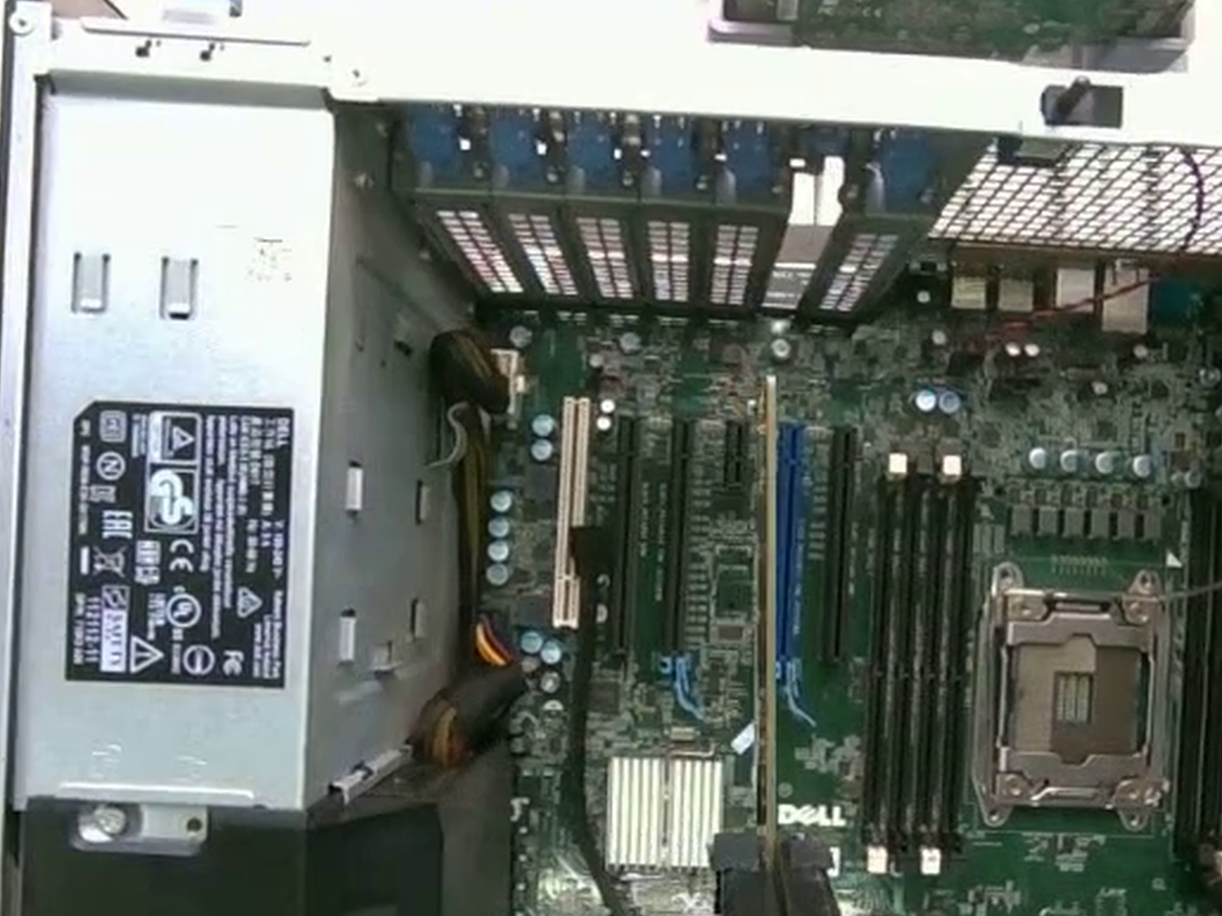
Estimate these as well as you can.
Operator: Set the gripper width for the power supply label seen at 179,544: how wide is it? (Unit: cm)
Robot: Roughly 5.0 centimeters.
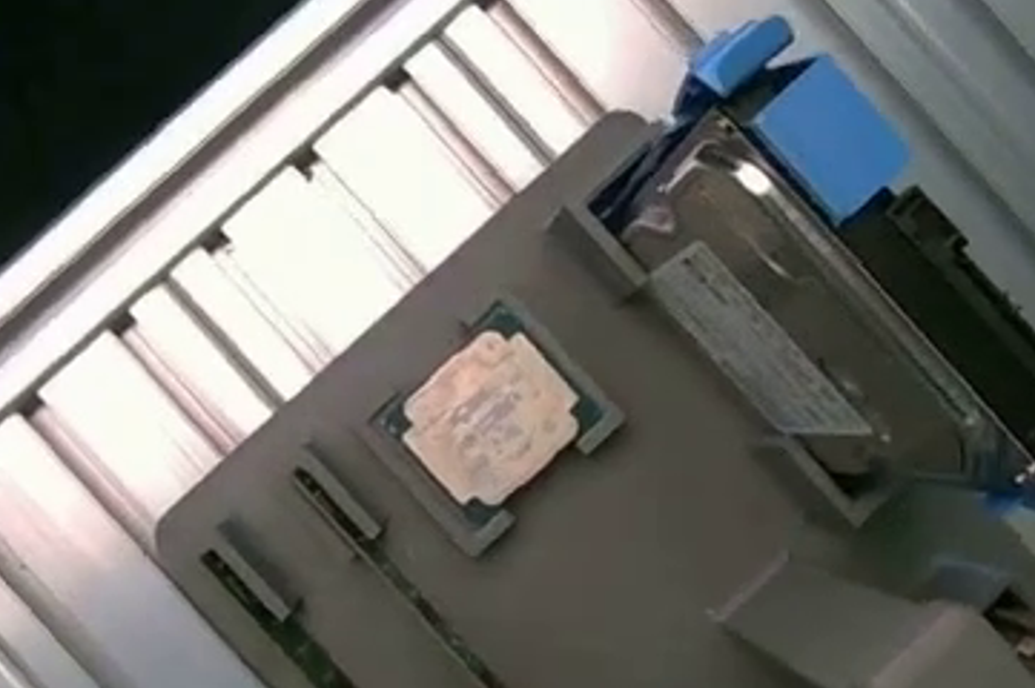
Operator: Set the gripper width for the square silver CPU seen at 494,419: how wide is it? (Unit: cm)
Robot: Roughly 4.9 centimeters.
